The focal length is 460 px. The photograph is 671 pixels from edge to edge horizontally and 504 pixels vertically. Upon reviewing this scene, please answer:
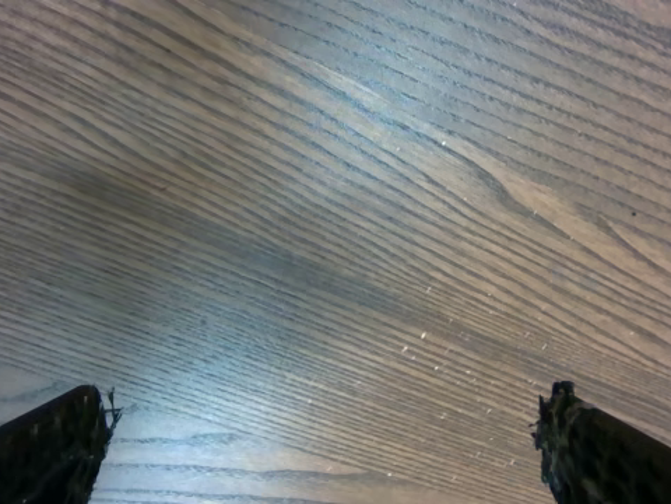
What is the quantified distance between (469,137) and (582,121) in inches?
2.05

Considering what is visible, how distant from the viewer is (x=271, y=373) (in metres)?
0.208

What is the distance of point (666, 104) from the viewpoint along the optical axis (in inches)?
7.90

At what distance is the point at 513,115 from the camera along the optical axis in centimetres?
19.1

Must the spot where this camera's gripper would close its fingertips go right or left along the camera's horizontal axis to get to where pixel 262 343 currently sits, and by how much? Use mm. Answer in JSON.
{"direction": "left", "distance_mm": 31}

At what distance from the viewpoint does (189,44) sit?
0.163 meters

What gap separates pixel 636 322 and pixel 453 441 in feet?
0.368

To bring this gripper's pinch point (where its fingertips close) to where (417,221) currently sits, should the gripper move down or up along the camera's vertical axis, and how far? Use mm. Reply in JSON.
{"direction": "up", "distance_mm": 47}

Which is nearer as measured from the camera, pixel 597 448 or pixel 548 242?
pixel 597 448

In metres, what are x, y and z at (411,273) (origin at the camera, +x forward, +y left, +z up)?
(0.204, -0.034, -0.010)

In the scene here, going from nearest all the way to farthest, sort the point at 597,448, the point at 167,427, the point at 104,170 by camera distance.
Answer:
the point at 597,448
the point at 104,170
the point at 167,427

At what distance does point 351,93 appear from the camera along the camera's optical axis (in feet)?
0.582

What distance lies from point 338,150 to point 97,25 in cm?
9.7

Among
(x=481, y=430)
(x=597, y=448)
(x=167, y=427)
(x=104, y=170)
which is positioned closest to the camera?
(x=597, y=448)

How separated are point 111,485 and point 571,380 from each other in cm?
23.5

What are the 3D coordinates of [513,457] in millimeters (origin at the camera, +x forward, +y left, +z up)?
(246, -97, -111)

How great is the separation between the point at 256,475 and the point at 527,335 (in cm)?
15.1

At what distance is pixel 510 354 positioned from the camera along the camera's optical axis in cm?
22.6

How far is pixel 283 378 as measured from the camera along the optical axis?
20.9 cm

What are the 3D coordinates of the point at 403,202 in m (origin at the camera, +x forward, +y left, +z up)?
(0.194, -0.029, 0.021)

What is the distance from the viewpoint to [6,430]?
72 millimetres

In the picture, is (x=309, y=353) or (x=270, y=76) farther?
(x=309, y=353)

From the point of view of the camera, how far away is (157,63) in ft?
0.536

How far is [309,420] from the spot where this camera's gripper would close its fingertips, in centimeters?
13.2

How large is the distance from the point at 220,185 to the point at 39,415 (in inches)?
4.58

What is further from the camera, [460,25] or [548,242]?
[548,242]

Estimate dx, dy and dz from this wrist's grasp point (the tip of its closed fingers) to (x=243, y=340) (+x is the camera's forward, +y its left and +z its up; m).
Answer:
(0.105, 0.038, -0.005)
